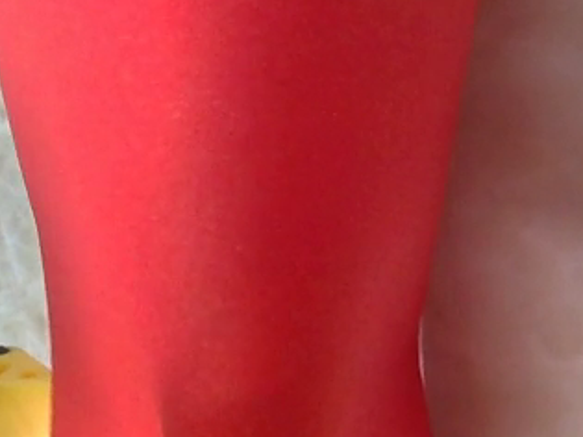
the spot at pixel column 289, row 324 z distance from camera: 3.6 inches
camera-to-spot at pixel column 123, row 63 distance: 3.5 inches
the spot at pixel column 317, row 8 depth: 3.3 inches
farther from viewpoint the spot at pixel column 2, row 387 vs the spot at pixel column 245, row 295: the spot at pixel column 2, row 387
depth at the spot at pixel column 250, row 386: 3.6 inches
